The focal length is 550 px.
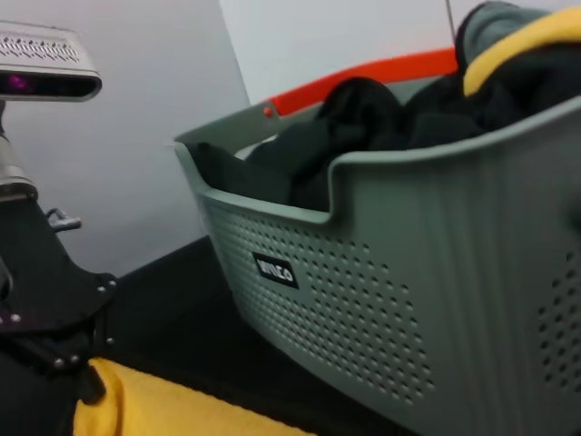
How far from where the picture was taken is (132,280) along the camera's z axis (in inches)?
31.54

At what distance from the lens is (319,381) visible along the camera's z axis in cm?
44.4

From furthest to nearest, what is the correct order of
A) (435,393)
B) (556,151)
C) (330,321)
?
(330,321), (435,393), (556,151)

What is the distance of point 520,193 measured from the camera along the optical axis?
245 mm

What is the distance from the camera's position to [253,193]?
1.378ft

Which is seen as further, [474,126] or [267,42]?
[267,42]

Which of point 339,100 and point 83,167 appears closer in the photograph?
point 339,100

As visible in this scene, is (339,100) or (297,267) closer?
(297,267)

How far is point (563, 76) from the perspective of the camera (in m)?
0.313

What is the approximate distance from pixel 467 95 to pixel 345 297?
6.37 inches

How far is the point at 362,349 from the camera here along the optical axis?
357 mm

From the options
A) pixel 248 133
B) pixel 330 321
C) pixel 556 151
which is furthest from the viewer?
pixel 248 133

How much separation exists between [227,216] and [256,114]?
0.169 metres

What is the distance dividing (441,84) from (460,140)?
25.3cm

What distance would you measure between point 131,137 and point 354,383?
21.52 inches

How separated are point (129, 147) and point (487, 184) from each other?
653mm

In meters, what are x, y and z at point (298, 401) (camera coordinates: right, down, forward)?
(0.001, 0.143, 0.431)

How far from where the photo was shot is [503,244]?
25.3cm

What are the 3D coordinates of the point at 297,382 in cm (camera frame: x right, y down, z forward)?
(0.0, 13.5, 45.4)

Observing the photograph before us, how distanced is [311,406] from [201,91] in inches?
22.78

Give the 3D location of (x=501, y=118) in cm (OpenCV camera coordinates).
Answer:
(11.9, -5.9, 32.3)

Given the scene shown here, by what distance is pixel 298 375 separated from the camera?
46.2 cm

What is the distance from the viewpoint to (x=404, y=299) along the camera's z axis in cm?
29.7
